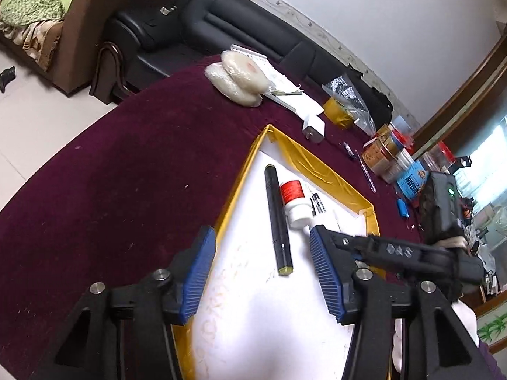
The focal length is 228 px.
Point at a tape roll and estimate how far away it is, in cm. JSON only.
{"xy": [338, 112], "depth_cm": 64.1}
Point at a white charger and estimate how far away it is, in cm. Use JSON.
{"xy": [315, 131], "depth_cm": 45.5}
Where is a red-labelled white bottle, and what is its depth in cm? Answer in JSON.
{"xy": [294, 201], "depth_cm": 25.6}
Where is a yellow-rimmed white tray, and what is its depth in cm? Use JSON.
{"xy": [300, 155], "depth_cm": 32.3}
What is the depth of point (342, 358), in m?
0.175
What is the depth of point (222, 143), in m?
0.287
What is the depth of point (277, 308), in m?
0.184
